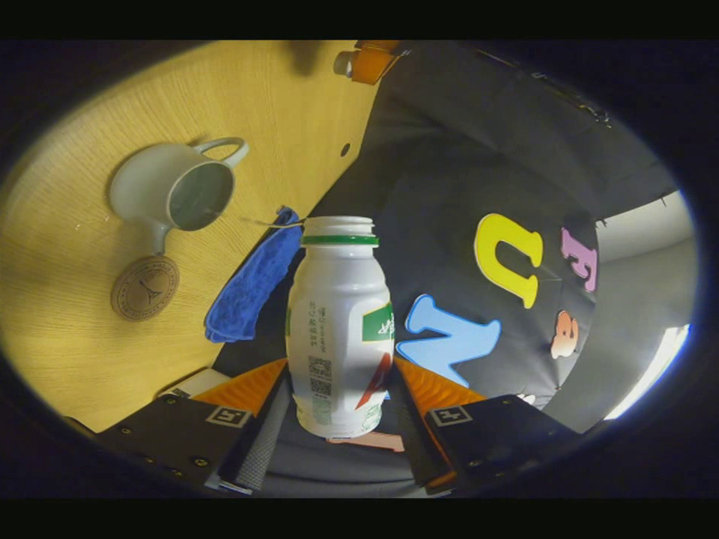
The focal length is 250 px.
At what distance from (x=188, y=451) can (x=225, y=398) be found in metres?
0.045

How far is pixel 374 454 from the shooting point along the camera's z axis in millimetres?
399

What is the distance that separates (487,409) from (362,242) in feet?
0.319

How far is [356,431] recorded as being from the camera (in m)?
0.115

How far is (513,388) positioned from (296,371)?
0.703 m

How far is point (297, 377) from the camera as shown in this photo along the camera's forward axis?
11.4 centimetres

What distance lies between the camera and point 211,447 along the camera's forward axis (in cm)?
4.2

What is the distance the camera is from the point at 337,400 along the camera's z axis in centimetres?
10.8

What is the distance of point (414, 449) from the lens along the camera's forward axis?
2.73 inches

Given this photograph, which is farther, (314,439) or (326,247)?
(314,439)

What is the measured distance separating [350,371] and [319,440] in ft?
1.565

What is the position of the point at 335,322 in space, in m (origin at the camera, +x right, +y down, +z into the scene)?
(-0.010, 0.025, 0.103)

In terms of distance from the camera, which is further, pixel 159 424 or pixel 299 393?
pixel 299 393

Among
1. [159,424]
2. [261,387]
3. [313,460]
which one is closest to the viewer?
[159,424]

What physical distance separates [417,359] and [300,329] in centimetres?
50.8

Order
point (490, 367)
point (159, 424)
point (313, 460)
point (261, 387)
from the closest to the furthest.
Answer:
point (159, 424) < point (261, 387) < point (313, 460) < point (490, 367)

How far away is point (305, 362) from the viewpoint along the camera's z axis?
0.110 meters

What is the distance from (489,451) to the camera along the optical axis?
45 millimetres

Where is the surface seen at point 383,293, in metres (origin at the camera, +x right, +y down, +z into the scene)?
(0.011, 0.012, 0.116)

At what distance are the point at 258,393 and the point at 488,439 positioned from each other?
3.84 inches

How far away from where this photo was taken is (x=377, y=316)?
11.0 cm

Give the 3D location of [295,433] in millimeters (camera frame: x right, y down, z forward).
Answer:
(-129, 398, 407)

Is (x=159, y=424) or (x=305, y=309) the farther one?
(x=305, y=309)
